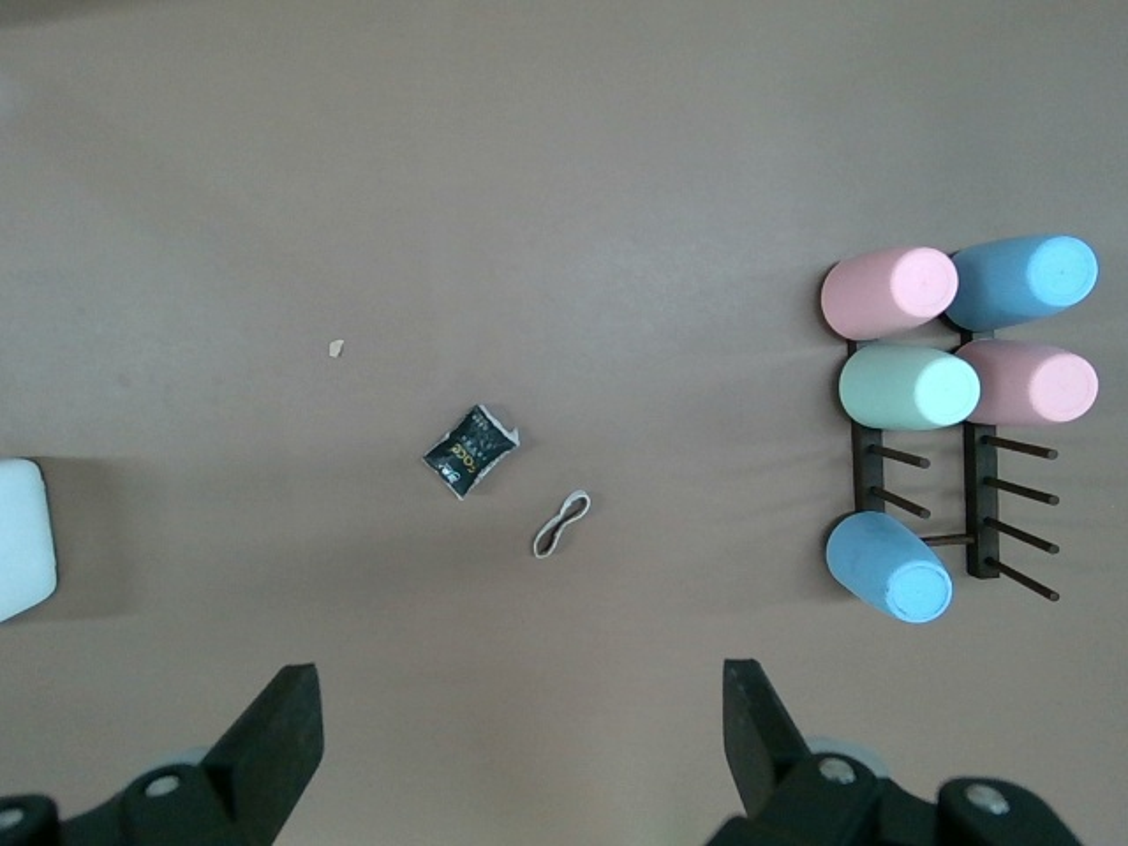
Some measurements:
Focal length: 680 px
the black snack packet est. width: 4.8 cm
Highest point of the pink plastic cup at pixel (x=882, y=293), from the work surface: 12.7 cm
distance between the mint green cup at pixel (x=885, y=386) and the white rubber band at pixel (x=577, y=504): 29.1 cm
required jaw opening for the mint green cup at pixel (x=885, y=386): 6.6 cm
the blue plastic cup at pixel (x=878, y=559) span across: 6.6 cm
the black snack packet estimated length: 7.4 cm
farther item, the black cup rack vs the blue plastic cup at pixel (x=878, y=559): the black cup rack
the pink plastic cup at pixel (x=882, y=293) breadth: 6.5 cm
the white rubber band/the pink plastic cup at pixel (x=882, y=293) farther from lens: the white rubber band
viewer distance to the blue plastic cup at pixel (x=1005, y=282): 52.2 cm
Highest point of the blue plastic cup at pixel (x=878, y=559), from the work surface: 13.4 cm
